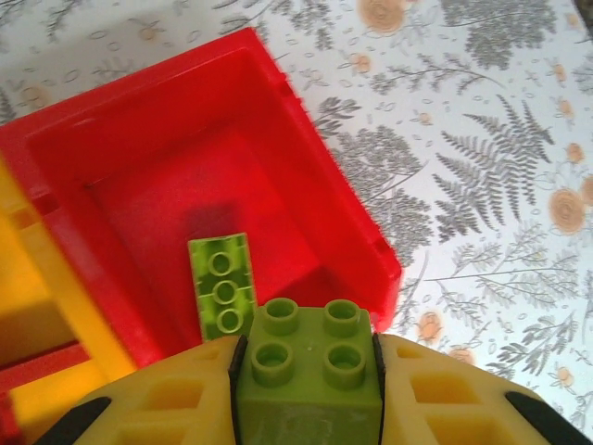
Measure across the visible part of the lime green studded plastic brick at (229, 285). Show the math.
True span: about 3.2 cm
Endpoints: (196, 291), (252, 282)
Span in the image = sqrt((252 - 196)^2 + (291 - 282)^2) = 57 px
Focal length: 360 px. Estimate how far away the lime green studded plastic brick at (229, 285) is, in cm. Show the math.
Distance = focal length * true span / span in the image = 360 * 3.2 / 57 = 20.2 cm
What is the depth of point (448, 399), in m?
0.070
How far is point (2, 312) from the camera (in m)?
0.191
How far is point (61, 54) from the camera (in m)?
0.217
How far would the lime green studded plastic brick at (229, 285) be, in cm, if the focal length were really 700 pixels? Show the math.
Distance = focal length * true span / span in the image = 700 * 3.2 / 57 = 39.3 cm
